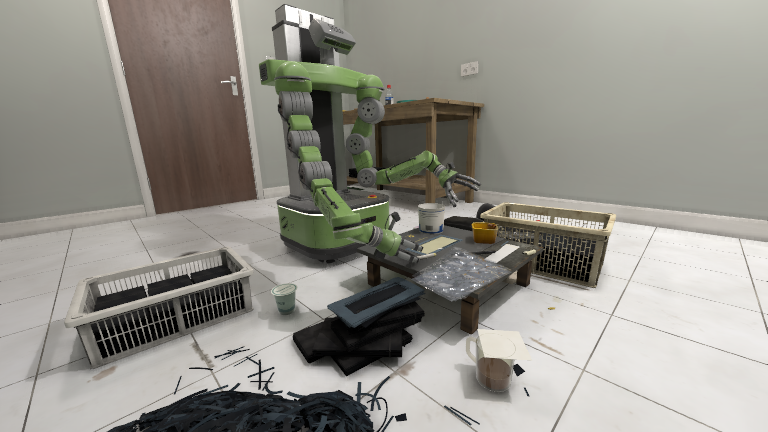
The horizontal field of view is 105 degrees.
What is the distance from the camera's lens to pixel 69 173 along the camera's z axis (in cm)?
195.6

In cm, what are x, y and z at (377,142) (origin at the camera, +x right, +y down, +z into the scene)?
(-6.7, -75.3, 304.2)

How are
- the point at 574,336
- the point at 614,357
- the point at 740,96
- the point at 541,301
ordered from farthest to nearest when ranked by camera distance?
1. the point at 740,96
2. the point at 541,301
3. the point at 574,336
4. the point at 614,357

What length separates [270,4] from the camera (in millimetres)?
2640

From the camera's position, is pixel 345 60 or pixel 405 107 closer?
pixel 405 107

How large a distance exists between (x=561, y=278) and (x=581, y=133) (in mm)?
1203

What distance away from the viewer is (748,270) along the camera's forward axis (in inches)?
43.96

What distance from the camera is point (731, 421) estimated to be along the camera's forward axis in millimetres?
540

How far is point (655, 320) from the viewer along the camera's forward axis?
0.836 metres

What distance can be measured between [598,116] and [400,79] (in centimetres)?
165.8

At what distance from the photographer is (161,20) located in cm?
215.3

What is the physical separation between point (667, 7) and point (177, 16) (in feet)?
10.082

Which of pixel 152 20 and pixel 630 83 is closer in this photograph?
pixel 630 83

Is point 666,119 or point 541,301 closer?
point 541,301

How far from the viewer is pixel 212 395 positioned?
21.92 inches

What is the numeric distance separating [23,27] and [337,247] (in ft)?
7.647

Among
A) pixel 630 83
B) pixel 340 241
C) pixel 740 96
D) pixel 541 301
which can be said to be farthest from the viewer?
pixel 630 83

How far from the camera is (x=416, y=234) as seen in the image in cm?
119.8

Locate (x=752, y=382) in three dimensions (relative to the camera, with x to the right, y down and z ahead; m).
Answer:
(0.771, 0.349, 0.622)

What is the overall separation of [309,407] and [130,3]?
283.7 centimetres

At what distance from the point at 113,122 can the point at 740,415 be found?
312.6 cm

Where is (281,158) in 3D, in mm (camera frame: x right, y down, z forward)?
(-1012, -568, 2931)

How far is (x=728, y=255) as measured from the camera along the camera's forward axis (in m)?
1.254
